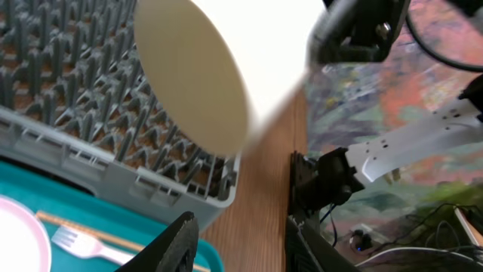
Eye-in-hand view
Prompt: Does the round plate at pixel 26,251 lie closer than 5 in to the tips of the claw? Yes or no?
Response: No.

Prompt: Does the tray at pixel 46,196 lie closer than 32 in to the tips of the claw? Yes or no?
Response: Yes.

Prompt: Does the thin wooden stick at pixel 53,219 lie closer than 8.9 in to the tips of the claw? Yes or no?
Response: No.

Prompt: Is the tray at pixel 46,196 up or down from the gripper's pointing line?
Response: Down.

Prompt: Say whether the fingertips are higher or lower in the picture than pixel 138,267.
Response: Higher.

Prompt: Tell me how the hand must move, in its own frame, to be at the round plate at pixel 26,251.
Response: 9.3 in to the left, 6.3 in down and 4.4 in forward.

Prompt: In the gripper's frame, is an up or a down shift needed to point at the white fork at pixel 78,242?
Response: Down.

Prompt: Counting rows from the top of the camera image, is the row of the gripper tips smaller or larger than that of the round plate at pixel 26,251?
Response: Smaller.

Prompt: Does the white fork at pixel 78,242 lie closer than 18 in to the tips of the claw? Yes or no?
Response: Yes.

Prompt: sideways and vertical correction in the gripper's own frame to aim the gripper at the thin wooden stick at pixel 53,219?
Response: 9.2 in to the left and 6.0 in down.

